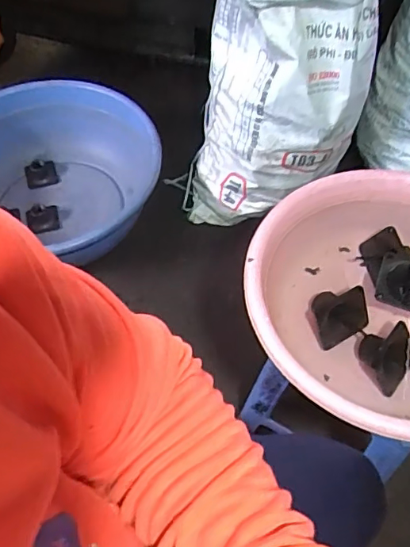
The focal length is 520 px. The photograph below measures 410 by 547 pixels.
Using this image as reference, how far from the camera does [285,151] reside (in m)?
1.325

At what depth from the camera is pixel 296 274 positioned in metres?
0.873

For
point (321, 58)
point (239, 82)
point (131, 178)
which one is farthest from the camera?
point (131, 178)

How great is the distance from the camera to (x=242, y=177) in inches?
55.80

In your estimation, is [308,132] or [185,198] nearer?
[308,132]

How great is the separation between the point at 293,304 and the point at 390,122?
2.866 feet

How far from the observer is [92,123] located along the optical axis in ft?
5.161

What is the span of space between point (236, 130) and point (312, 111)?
0.203m

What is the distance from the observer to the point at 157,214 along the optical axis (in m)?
1.649

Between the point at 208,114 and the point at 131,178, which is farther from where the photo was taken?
the point at 131,178

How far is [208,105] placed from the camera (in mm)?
1421

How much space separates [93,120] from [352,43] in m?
0.773

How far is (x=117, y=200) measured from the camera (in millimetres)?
1623

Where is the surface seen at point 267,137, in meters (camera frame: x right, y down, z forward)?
(0.156, -0.339, 1.301)

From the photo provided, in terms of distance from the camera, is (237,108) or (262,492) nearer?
(262,492)

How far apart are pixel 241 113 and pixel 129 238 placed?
0.581 m

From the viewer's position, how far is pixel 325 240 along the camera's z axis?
89.3cm

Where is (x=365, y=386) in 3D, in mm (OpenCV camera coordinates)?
(240, 169, 780)

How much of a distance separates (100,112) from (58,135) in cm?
15.2

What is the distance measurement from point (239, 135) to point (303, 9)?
0.331 m

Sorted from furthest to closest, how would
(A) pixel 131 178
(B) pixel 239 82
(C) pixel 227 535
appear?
(A) pixel 131 178, (B) pixel 239 82, (C) pixel 227 535

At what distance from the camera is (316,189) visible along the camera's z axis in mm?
865

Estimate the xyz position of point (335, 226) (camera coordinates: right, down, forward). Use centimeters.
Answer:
(22.4, -8.1, 89.5)
